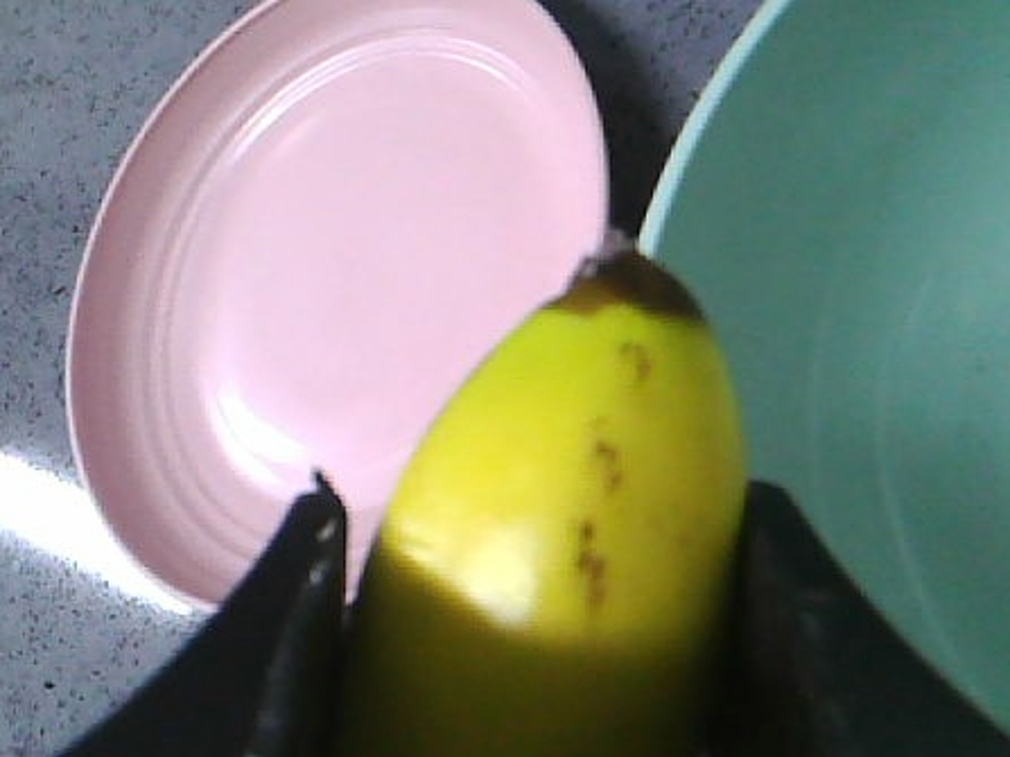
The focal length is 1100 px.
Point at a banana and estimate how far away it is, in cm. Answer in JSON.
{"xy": [536, 622], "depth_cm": 8.7}
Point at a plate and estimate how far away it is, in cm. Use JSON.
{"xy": [364, 186], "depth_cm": 35.1}
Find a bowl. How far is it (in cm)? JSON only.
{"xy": [932, 204], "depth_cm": 21.4}
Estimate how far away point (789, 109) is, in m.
0.193
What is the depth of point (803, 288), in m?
0.205
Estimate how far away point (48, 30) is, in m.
0.496
